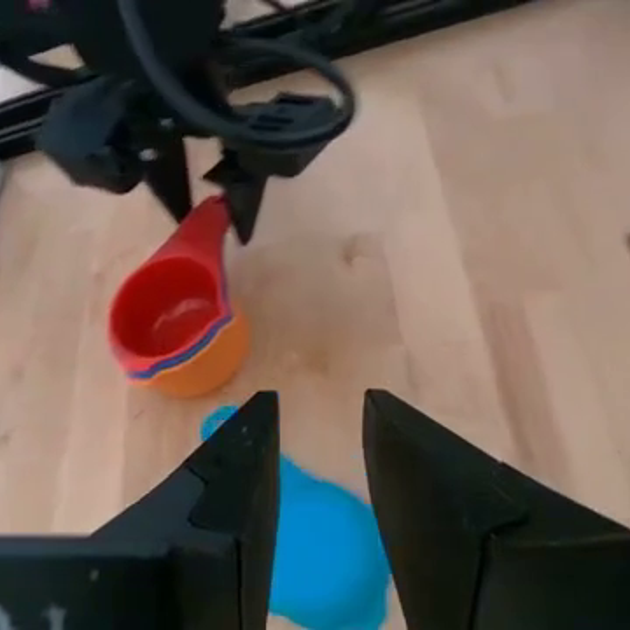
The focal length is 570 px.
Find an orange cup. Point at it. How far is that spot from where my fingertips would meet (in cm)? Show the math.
Where the fingertips would meet: at (323, 419), depth: about 11.0 cm
Orange cup: at (174, 296), depth: about 37.9 cm
Forward = object depth - fingertip depth = 37.9 - 11.0 = 26.9 cm
Right of the fingertips: about -7.5 cm
Down from the fingertips: about -3.5 cm
Distance = sqrt(forward^2 + right^2 + down^2) = sqrt(26.9^2 + (-7.5)^2 + (-3.5)^2) = 28.1 cm
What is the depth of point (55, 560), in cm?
3.5
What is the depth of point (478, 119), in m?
0.418
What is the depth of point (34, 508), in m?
0.368
